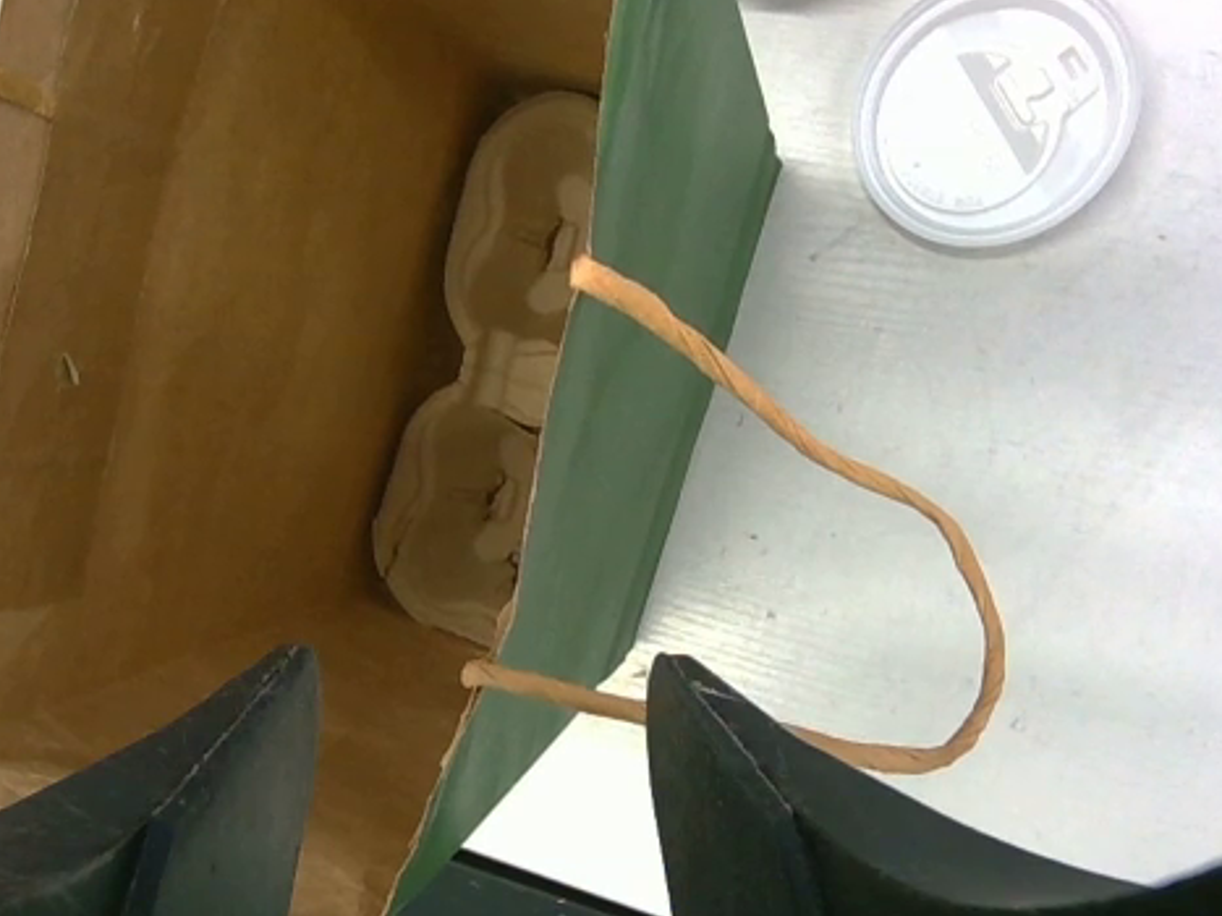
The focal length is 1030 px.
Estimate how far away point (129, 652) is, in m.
0.285
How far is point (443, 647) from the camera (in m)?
0.403
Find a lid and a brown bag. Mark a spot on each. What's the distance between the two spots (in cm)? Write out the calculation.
Lid: pixel (1000, 100), depth ≈ 36.8 cm
Brown bag: pixel (236, 105), depth ≈ 25.5 cm
Gap in the image plane ≈ 25.1 cm
Depth gap = 36.8 - 25.5 = 11.3 cm
Straight-line distance = √(gap in the image plane² + depth gap²) = √(25.1² + 11.3²) = 27.5 cm
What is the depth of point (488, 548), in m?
0.424
